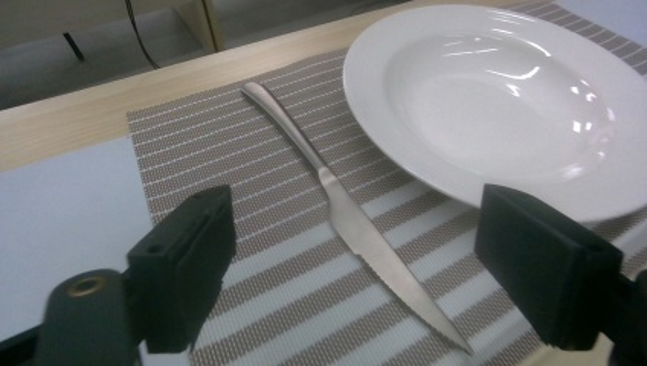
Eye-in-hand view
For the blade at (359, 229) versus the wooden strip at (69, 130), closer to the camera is the blade.
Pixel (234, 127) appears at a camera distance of twenty-four centimetres.
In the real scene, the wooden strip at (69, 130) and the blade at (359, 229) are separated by twenty-two centimetres, point to point.
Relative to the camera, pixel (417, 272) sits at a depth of eighteen centimetres.
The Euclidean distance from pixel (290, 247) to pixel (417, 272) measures seven centimetres.
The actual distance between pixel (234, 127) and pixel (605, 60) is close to twenty-eight centimetres.
